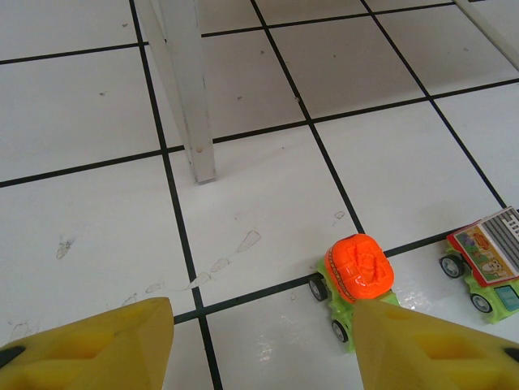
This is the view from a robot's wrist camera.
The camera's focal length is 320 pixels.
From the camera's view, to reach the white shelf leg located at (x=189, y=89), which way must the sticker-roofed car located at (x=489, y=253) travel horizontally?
left
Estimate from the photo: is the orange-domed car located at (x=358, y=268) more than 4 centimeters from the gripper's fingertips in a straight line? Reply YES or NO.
YES
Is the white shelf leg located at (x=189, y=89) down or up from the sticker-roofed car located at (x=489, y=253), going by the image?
up
